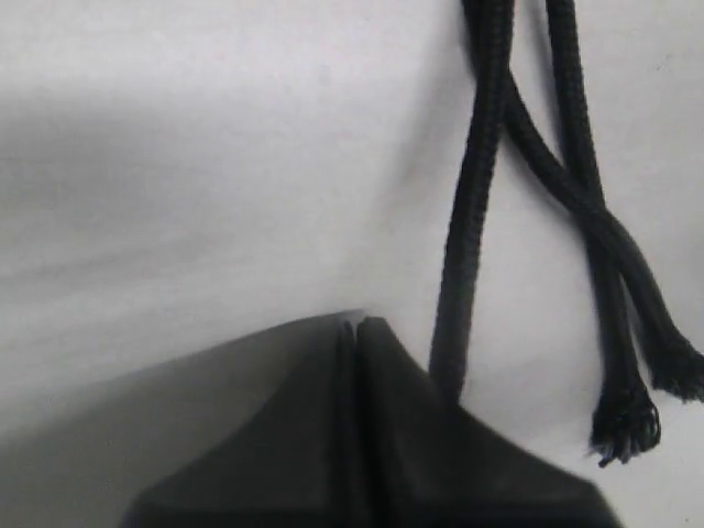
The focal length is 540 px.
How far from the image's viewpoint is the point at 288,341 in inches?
4.68

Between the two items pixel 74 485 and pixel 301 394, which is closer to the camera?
pixel 301 394

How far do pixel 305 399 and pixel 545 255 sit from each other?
0.291ft

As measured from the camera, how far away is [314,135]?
0.380 ft

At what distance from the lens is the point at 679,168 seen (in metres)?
0.161

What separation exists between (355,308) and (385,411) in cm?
4.7

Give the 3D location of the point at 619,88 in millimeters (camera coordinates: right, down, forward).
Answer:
(73, -41, 148)

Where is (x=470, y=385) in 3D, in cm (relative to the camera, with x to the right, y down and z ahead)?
(3.1, 3.8, 14.0)

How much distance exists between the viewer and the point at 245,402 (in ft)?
0.382

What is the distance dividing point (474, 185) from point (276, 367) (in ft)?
0.191

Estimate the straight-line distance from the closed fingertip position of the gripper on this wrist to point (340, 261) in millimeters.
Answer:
27

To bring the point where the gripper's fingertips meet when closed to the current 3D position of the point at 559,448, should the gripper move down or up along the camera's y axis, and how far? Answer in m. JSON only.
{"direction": "down", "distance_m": 0.028}

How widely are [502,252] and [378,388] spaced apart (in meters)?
0.067

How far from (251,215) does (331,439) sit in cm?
5.5

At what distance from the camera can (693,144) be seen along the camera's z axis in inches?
6.38

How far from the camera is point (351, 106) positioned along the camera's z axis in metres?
0.118

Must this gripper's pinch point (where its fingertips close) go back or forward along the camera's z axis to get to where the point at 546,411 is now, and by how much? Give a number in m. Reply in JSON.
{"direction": "forward", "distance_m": 0.032}

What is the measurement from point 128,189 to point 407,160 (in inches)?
2.38

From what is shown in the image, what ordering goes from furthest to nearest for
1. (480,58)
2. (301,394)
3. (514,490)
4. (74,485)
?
1. (480,58)
2. (74,485)
3. (301,394)
4. (514,490)

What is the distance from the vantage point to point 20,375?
0.099 m

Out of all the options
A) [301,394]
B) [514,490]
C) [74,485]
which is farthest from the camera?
[74,485]

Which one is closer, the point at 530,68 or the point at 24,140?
the point at 24,140

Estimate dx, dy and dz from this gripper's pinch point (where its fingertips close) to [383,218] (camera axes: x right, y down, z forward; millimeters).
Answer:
(6, -37, 5)

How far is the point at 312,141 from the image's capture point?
0.116 meters

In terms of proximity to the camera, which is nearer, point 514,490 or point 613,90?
point 514,490

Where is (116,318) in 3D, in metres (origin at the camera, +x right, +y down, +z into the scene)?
(-0.045, 0.015, 0.105)

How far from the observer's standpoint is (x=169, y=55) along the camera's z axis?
10.3 cm
